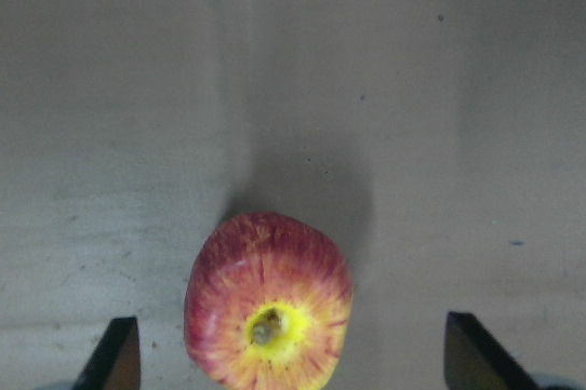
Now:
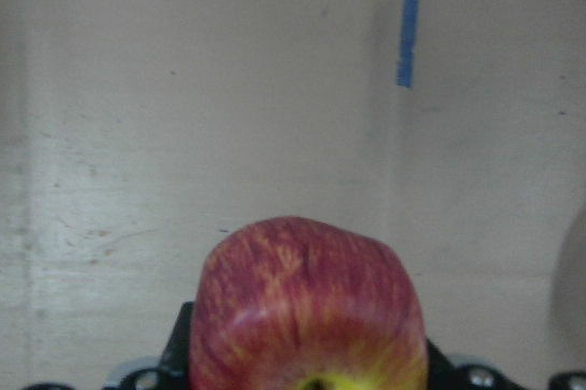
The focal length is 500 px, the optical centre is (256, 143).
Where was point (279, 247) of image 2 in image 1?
moved
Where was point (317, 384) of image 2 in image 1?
moved
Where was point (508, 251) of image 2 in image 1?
out of view
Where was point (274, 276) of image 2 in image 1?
moved
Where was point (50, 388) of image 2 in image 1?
on the gripper
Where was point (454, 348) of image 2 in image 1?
out of view
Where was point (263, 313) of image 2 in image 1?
moved
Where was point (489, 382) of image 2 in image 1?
on the gripper
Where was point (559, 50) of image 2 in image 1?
out of view
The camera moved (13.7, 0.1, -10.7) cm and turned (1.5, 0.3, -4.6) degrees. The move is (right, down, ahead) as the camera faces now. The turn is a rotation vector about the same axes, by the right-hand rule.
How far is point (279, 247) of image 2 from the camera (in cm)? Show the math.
In image 1: it moved, so can't triangulate
Estimated depth ≈ 12.2 cm
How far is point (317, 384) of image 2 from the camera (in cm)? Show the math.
In image 1: it moved, so can't triangulate
Estimated depth ≈ 11.1 cm
